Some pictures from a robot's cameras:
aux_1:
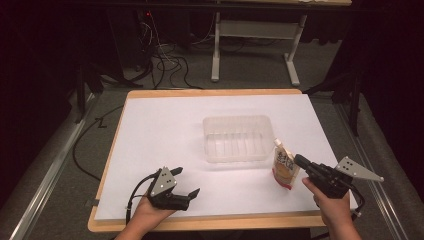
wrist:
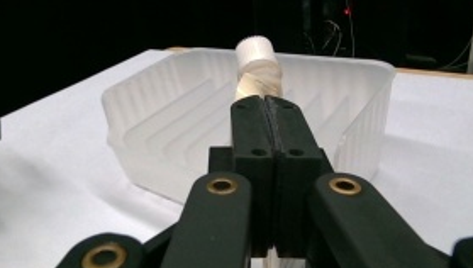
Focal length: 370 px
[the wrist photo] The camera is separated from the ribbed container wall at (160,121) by 0.343 m.
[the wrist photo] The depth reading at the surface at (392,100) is 0.423 m.
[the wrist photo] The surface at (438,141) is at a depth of 0.345 m.
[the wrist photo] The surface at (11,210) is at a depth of 0.359 m.
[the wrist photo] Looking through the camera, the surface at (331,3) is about 2.062 m away.
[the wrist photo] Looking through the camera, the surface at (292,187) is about 0.080 m away.
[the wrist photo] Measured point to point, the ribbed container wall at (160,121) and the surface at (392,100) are 0.264 m apart.
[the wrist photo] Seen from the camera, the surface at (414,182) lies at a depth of 0.305 m.
